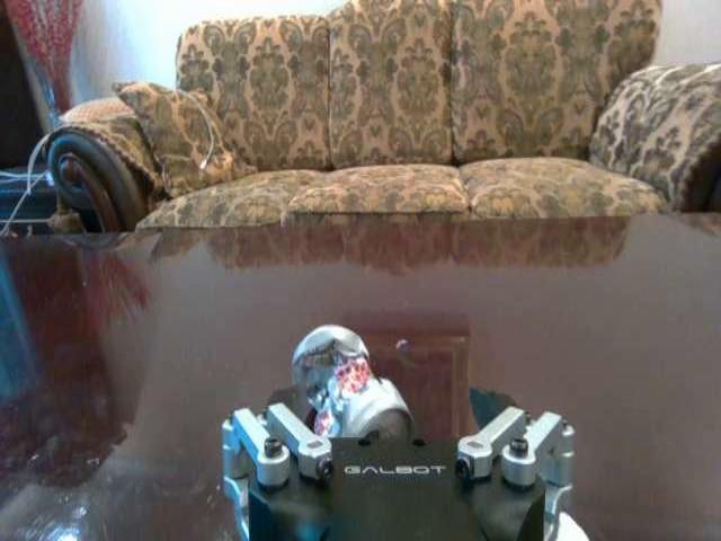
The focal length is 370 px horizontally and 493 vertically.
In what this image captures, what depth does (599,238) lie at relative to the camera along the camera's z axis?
21.21 inches

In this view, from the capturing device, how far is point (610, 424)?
0.24 metres

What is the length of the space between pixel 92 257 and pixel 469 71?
52.15 inches

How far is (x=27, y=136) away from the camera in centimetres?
211.4

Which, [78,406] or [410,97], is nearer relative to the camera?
[78,406]

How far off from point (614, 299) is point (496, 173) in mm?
876

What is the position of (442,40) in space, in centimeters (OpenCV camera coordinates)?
(31.3, -71.1, 146.2)

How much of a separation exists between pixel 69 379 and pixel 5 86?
2535 millimetres

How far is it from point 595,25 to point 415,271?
132.5 centimetres

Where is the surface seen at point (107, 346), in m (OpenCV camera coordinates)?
(-0.272, 0.056, 0.384)

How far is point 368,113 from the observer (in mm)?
1520

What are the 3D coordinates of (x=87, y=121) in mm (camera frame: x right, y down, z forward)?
(-926, -388, 1209)

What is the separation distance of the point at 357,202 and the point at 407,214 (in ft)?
0.48

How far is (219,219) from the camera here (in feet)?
3.67

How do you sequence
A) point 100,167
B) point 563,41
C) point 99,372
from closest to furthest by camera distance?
point 99,372 → point 100,167 → point 563,41

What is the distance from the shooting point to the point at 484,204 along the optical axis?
0.99 meters

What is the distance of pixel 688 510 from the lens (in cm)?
18.8

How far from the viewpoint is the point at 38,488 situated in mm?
232

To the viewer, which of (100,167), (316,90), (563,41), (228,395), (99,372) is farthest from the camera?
(316,90)

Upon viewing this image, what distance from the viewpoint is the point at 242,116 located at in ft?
5.27

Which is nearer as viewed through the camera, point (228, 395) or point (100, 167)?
point (228, 395)

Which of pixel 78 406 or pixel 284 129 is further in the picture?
pixel 284 129

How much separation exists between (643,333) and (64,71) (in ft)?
8.44
